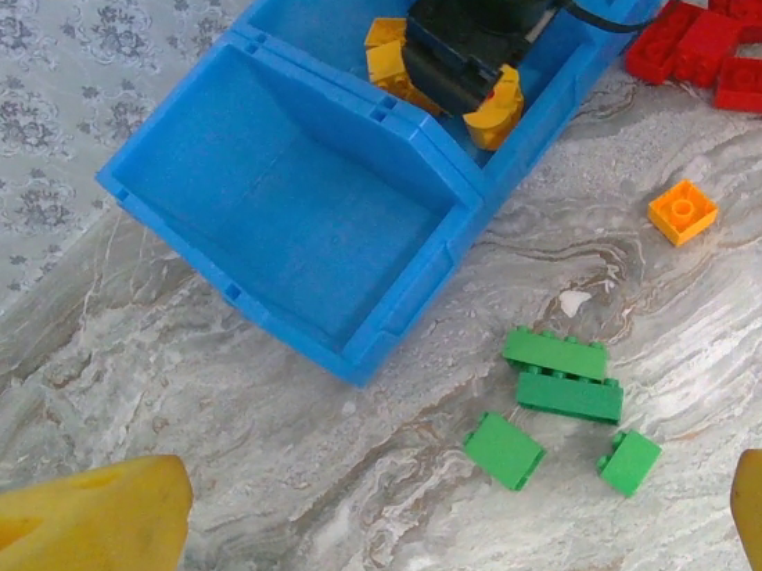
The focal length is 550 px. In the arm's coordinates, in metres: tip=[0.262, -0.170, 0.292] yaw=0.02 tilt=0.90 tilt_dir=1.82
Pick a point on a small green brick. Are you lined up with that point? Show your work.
Small green brick: at (596, 402)
Spot straight below the gripper: (581, 512)
Error right in the image ≈ 0.016 m
Error up in the image ≈ 0.061 m
Image right, in the arm's axes = (cos(yaw), sin(yaw)) = (cos(0.02), sin(0.02)) = (1.000, 0.020)
Image up, in the arm's axes = (-sin(yaw), cos(yaw)) = (-0.020, 1.000)
Move = error right · image right + error up · image up = 0.016 · (1.000, 0.020) + 0.061 · (-0.020, 1.000) = (0.015, 0.061) m
Goal = tip + move = (0.262, -0.170) + (0.015, 0.061) = (0.277, -0.109) m
Distance to move = √(0.015² + 0.061²) = 0.063 m
Lined up (within 0.02 m)? 0.063 ≥ 0.02, so no
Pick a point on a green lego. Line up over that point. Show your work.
Green lego: at (500, 448)
Spot straight below the gripper: (581, 512)
Error right in the image ≈ -0.042 m
Error up in the image ≈ 0.036 m
Image right, in the arm's axes = (cos(yaw), sin(yaw)) = (cos(0.02), sin(0.02)) = (1.000, 0.020)
Image up, in the arm's axes = (-sin(yaw), cos(yaw)) = (-0.020, 1.000)
Move = error right · image right + error up · image up = -0.042 · (1.000, 0.020) + 0.036 · (-0.020, 1.000) = (-0.043, 0.035) m
Goal = tip + move = (0.262, -0.170) + (-0.043, 0.035) = (0.219, -0.135) m
Distance to move = √((-0.043)² + 0.035²) = 0.055 m
Lined up before the move (within 0.02 m)? 0.055 ≥ 0.02, so no
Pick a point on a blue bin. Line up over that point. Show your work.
Blue bin: at (319, 198)
Spot straight below the gripper: (581, 512)
Error right in the image ≈ -0.200 m
Error up in the image ≈ 0.251 m
Image right, in the arm's axes = (cos(yaw), sin(yaw)) = (cos(0.02), sin(0.02)) = (1.000, 0.020)
Image up, in the arm's axes = (-sin(yaw), cos(yaw)) = (-0.020, 1.000)
Move = error right · image right + error up · image up = -0.200 · (1.000, 0.020) + 0.251 · (-0.020, 1.000) = (-0.205, 0.247) m
Goal = tip + move = (0.262, -0.170) + (-0.205, 0.247) = (0.057, 0.077) m
Distance to move = √((-0.205)² + 0.247²) = 0.321 m
Lined up before the move (within 0.02 m)? 0.321 ≥ 0.02, so no
